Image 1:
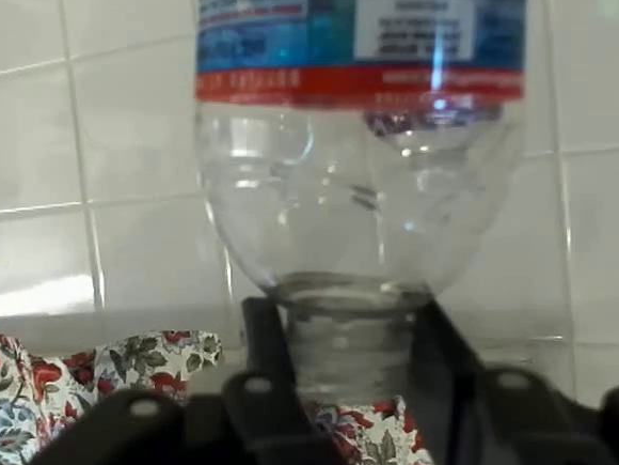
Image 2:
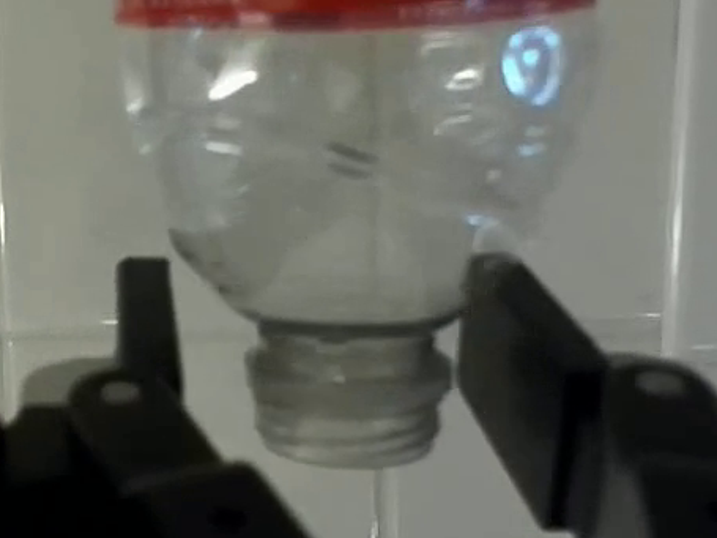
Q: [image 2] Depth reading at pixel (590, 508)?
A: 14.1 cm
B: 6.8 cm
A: A
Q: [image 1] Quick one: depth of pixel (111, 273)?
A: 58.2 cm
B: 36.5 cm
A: A
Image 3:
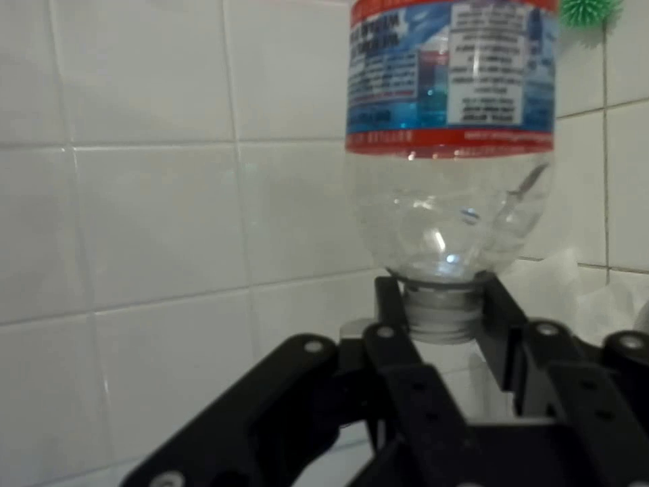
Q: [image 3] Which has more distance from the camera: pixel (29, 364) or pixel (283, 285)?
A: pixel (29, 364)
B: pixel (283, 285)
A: B
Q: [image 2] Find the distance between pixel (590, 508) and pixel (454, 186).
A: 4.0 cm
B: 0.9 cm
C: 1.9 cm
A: A
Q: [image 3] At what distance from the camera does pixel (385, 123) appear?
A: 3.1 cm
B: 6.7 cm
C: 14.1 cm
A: C
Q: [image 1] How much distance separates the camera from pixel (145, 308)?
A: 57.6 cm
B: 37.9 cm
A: A
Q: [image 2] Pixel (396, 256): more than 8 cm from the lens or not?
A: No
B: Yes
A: B
